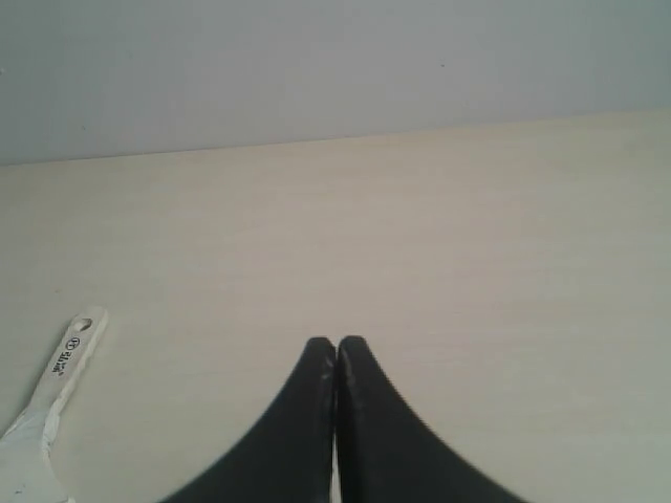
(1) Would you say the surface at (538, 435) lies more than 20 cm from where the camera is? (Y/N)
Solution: Y.
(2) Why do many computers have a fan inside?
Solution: A fan moves air over the hot parts to keep them from overheating.
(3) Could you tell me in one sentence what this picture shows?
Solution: A white tool with a hole and dark markings on its handle lies at the left of a mostly empty pale surface, with a grey backdrop behind it and black gripper fingers at the bottom.
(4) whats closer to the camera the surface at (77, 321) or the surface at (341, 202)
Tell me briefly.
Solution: The surface at (77, 321) is nearer.
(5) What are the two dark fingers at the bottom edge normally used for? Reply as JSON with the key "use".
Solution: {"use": "grasping and holding objects"}
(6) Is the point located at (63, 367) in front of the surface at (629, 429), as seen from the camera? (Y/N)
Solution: N.
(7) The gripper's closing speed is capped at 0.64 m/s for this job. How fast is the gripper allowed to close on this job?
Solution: At most 0.64 m/s
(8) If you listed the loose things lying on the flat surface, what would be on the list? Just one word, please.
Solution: Utensil
